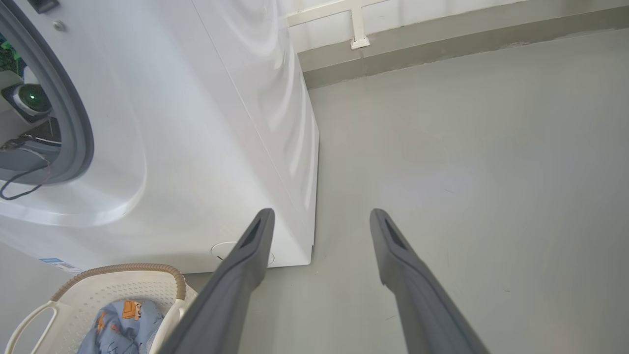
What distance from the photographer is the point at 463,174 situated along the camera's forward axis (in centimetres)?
48.0

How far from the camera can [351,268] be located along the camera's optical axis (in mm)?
411

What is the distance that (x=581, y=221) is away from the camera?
0.357 metres

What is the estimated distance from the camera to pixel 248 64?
0.275 m

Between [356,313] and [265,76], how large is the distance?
1.191 ft

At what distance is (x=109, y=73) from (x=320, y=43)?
894 millimetres

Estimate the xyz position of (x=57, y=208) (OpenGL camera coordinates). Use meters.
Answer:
(-0.384, -0.048, -0.347)

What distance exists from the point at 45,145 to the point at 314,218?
0.405 meters

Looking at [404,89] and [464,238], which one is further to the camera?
[404,89]

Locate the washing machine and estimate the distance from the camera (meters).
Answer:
[197,123], 0.210 meters

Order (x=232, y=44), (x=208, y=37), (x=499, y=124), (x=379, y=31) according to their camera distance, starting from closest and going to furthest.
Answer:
(x=208, y=37)
(x=232, y=44)
(x=499, y=124)
(x=379, y=31)

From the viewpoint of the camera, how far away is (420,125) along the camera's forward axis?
620mm

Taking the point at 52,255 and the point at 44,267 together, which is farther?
the point at 44,267

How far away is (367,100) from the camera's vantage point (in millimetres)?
778

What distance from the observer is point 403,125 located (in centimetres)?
63.9

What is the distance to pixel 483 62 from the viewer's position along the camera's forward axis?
2.472 ft

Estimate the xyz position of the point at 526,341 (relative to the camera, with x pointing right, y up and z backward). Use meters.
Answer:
(0.263, -0.203, -0.283)

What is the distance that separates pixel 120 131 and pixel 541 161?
67.3cm
